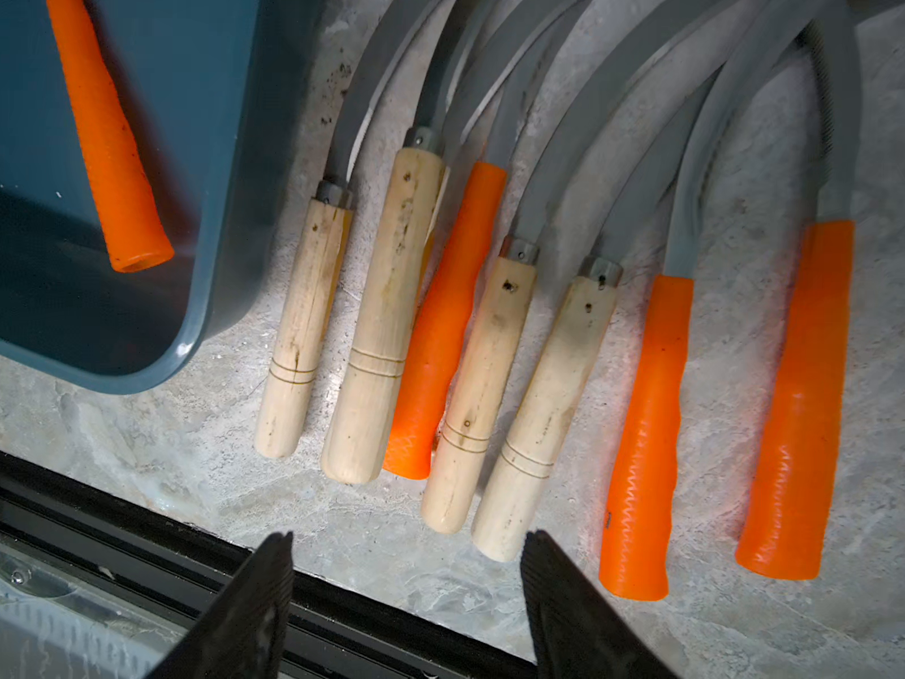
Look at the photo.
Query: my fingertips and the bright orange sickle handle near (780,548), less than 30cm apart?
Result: Yes
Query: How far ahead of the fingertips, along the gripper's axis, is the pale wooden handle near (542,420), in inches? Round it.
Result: 3in
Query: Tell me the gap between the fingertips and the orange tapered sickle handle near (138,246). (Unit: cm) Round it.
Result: 18cm
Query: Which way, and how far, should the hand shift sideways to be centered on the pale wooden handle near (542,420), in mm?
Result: 61mm right
